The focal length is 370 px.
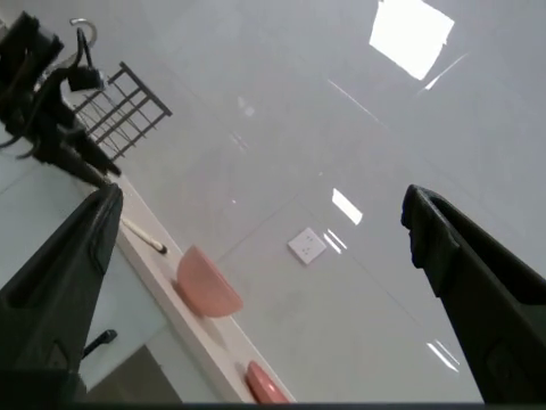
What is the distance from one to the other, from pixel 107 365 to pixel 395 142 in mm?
1060

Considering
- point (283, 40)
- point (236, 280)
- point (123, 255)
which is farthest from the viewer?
point (283, 40)

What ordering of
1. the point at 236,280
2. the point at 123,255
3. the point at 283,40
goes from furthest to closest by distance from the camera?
the point at 283,40 → the point at 236,280 → the point at 123,255

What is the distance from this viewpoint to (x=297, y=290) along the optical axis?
1108mm

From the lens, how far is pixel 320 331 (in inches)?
41.81

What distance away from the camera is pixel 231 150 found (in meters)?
1.302

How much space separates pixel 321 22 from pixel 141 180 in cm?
91.9

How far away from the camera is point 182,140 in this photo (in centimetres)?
134.3

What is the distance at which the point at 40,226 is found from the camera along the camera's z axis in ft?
1.970

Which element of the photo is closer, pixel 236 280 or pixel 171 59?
pixel 236 280

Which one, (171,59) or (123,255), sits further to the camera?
(171,59)

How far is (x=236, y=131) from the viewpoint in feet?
4.360

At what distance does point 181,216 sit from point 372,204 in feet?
2.031

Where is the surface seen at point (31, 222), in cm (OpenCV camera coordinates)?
(-42.1, 3.1, 60.5)

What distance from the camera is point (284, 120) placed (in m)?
1.322

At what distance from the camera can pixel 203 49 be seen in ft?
4.834

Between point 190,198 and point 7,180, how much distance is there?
644 mm

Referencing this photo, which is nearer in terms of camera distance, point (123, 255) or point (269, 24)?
point (123, 255)

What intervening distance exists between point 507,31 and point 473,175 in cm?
58.3

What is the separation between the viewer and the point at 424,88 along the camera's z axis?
1.310m

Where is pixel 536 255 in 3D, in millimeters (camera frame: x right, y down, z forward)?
(721, 140, 1088)

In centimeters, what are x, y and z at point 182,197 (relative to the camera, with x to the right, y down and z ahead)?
(-31.7, -2.5, 125.7)

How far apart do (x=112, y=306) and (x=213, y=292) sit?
155mm
